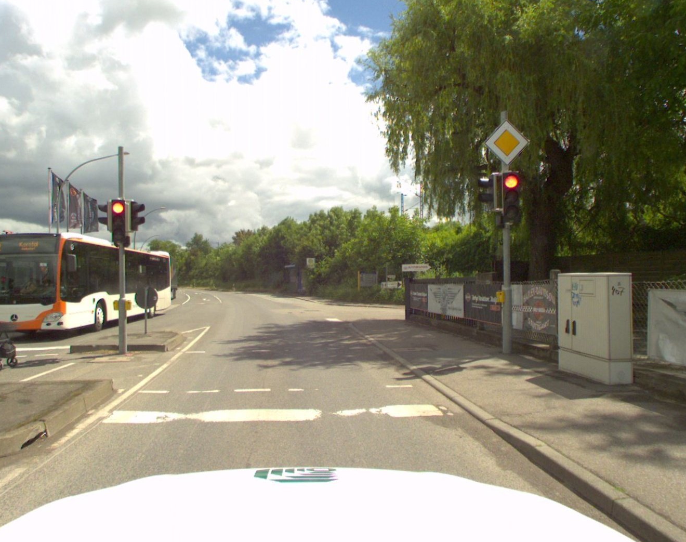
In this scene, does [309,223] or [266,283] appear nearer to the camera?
[309,223]

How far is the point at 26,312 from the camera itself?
12.5 meters

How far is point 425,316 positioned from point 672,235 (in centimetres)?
964

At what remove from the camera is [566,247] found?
22024mm

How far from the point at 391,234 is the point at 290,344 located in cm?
2565

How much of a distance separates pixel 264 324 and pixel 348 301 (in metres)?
18.8

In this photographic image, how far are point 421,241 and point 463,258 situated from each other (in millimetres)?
3140

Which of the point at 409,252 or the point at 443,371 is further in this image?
the point at 409,252

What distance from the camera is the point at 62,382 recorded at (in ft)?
21.0

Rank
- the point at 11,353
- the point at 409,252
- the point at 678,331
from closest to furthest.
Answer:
the point at 678,331, the point at 11,353, the point at 409,252

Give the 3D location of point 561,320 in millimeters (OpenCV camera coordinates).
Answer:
(3035, 700, 7519)

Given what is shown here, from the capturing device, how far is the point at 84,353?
32.6 ft

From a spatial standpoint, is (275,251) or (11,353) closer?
(11,353)

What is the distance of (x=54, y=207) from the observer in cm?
2767

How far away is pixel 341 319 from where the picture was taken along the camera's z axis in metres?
19.4

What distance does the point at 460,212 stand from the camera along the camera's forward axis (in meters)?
20.2

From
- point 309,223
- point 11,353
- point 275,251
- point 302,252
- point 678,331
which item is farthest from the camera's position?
point 275,251

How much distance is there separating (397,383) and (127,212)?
6.69 metres

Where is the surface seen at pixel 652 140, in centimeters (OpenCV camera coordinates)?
(870, -368, 1553)

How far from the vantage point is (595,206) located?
68.1 feet

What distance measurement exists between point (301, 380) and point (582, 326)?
3886 millimetres

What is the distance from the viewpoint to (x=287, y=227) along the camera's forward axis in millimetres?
62990

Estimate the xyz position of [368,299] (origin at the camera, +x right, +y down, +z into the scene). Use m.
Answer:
(1.50, 1.92, 34.67)
